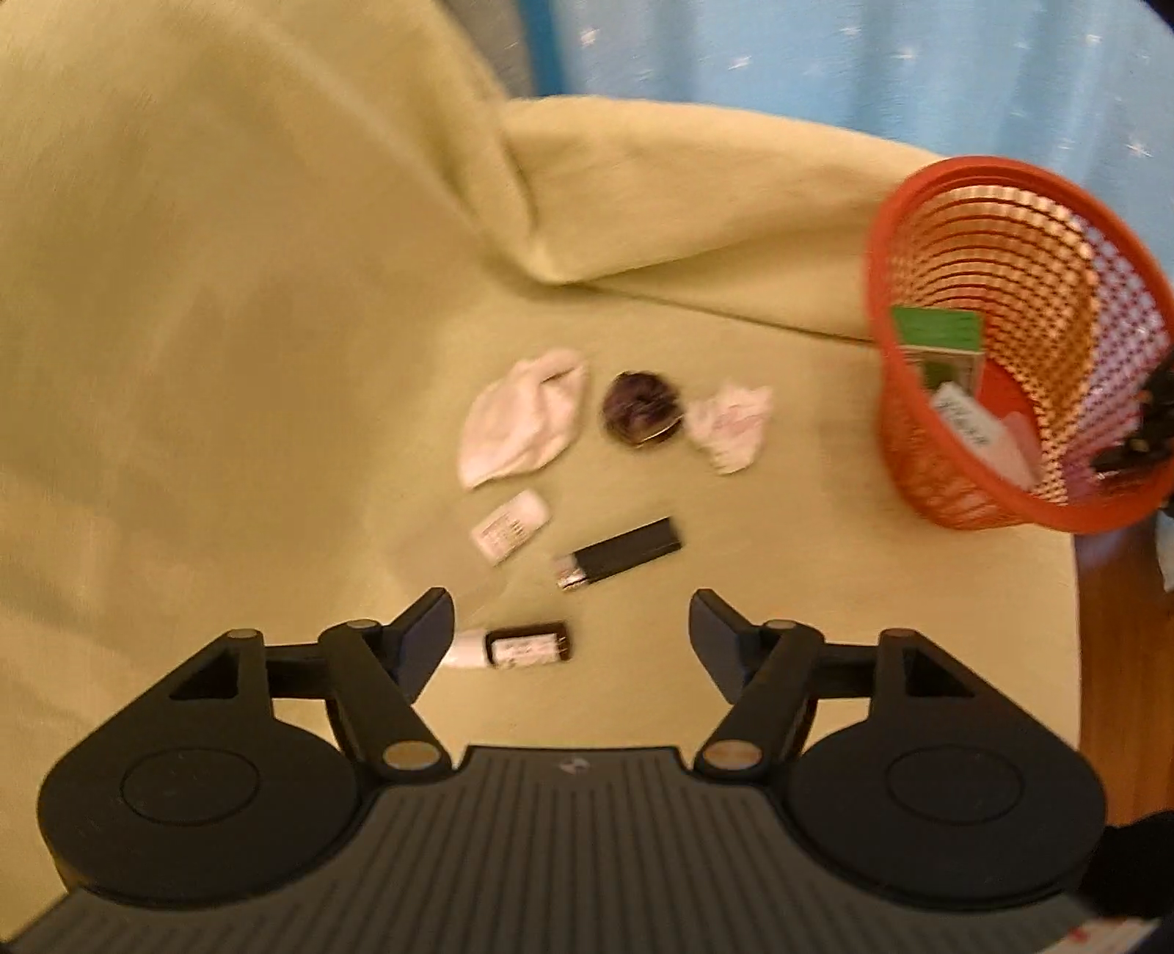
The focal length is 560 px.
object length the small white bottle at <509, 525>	0.049 metres
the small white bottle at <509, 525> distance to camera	0.329 metres
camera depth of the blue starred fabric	0.321 metres
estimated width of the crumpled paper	0.055 metres
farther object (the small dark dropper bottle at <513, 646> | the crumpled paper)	The crumpled paper
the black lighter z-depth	0.330 metres
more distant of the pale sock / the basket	The pale sock
